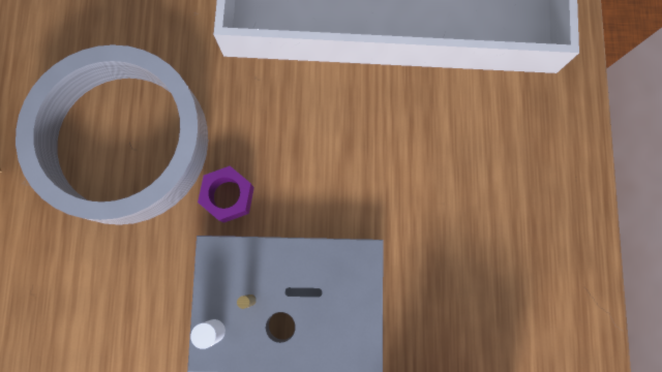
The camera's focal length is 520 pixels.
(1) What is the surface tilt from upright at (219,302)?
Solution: 90°
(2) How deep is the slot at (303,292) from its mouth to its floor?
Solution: 7 millimeters
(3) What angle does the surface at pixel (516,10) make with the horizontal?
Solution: 0°
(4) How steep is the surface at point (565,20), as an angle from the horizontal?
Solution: 88°
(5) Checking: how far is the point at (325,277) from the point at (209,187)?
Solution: 77 millimeters
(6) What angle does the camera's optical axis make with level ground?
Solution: 80°
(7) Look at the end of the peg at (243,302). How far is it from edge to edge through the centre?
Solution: 6 millimeters
